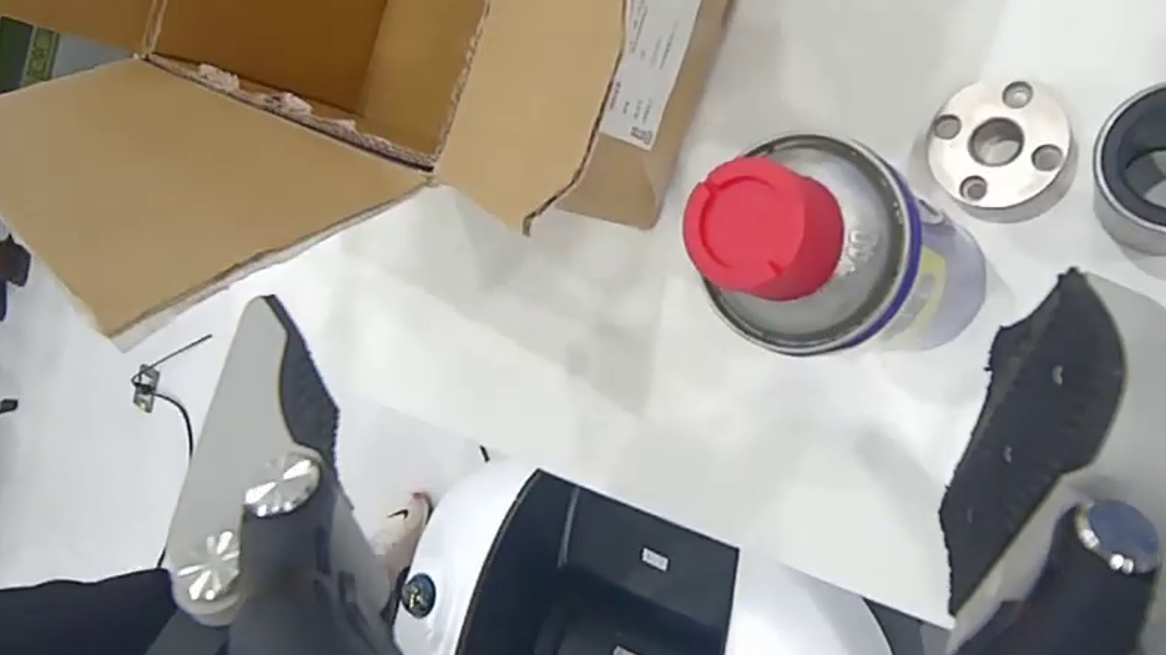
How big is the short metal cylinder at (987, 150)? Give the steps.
Physical size ≈ 5.9 cm
Edge pixels: (927, 150), (1073, 150)
Size in the image = 1073 - 927 = 146 px
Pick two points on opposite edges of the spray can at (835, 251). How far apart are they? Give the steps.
Physical size ≈ 6.1 cm
Edge pixels: (754, 341), (902, 178)
Size in the image = √((902 - 754)² + (341 - 178)²) = 220 px
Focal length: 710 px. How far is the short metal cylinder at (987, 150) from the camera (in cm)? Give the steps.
Distance from the camera = focal length · physical size / size in the image = 710 · 5.9 / 146 = 28.7 cm
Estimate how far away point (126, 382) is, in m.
1.872
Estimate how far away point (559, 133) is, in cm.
19.0
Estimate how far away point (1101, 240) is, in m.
0.285
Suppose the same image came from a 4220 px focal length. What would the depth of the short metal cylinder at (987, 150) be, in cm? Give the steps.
Distance from the camera = focal length · physical size / size in the image = 4220 · 5.9 / 146 = 170.5 cm
